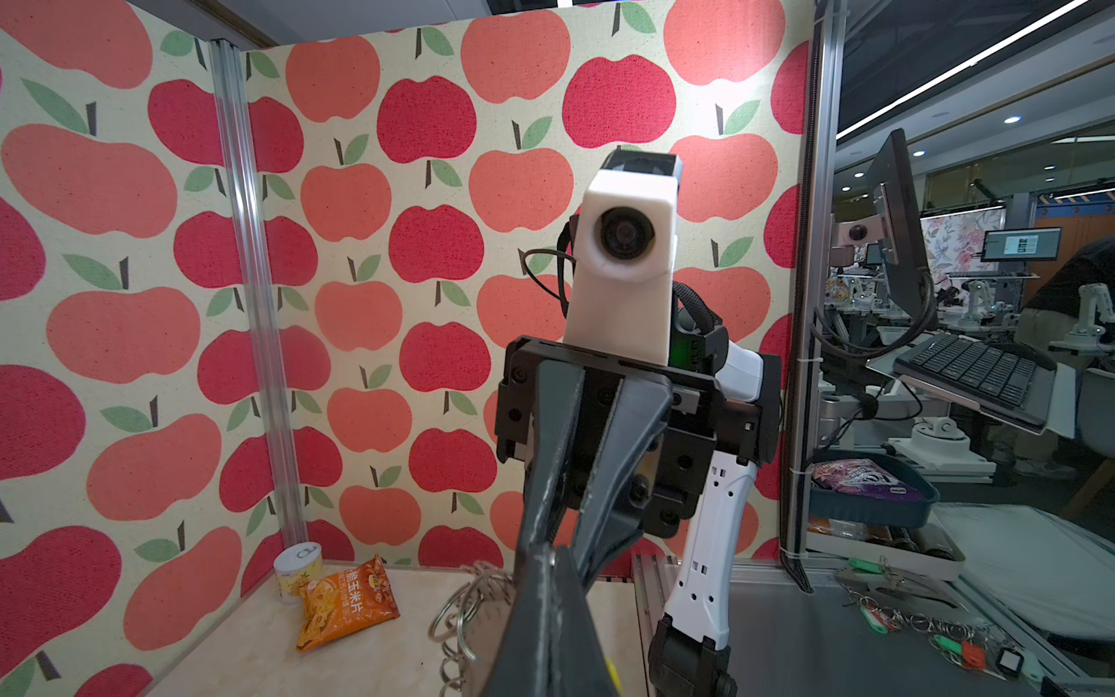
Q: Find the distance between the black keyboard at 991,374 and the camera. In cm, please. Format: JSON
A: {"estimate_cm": 53.0}
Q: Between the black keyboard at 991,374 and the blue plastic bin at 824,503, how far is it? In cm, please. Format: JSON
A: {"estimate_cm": 33.3}
